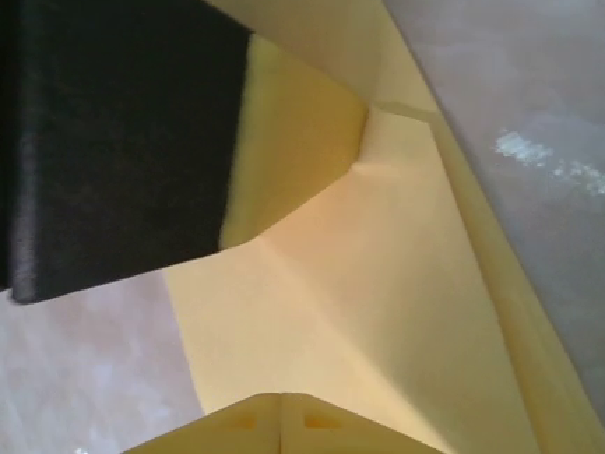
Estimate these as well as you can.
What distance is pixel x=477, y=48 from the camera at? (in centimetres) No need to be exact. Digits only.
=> 10
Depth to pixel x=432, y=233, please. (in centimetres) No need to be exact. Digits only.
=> 11
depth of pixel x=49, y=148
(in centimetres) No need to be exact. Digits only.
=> 7
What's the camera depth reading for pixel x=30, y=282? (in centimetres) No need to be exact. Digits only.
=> 8
